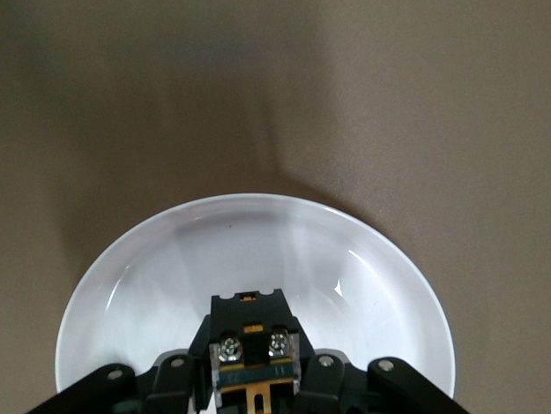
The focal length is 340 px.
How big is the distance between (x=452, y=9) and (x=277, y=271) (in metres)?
0.137

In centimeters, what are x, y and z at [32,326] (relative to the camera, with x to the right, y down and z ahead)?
(-12.5, 6.1, 17.3)

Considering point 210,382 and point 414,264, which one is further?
point 414,264

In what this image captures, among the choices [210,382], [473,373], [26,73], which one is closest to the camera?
[210,382]

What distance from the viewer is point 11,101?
15.1 cm

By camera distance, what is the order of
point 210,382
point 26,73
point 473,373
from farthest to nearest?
point 473,373 → point 26,73 → point 210,382

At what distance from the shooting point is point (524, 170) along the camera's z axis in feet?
0.512

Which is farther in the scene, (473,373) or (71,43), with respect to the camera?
(473,373)

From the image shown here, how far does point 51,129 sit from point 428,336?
0.655ft

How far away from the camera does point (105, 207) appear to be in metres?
0.160

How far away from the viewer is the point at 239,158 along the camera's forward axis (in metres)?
0.155

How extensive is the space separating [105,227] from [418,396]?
0.478ft

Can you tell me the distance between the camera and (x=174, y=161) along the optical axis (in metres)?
0.156

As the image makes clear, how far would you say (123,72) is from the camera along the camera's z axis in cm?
14.8

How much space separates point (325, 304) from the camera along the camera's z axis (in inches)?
6.53

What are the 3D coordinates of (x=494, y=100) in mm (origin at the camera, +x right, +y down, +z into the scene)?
(97, -47, 150)

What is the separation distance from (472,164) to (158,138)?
14.4cm

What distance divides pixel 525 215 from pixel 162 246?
17.1cm

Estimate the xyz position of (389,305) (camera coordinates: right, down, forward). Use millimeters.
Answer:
(55, 47, 163)

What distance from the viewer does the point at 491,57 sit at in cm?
14.6

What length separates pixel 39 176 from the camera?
0.516ft

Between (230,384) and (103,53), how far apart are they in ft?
0.465

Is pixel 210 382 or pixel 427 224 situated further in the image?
pixel 427 224
